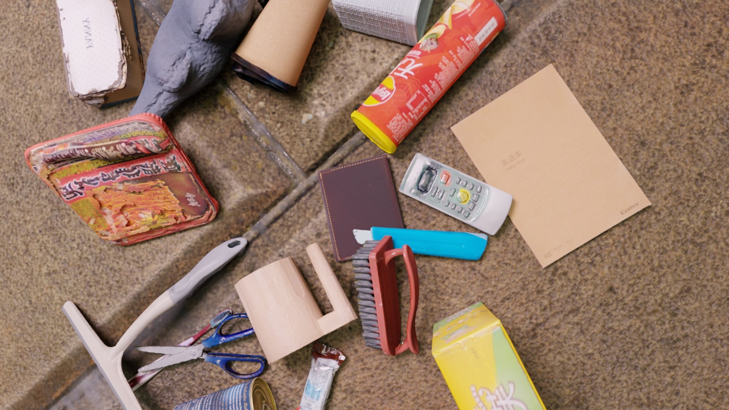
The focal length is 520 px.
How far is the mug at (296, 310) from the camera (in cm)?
63.0
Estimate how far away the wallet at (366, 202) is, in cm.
66.8
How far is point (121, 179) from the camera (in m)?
0.608
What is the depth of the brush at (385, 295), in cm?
61.8
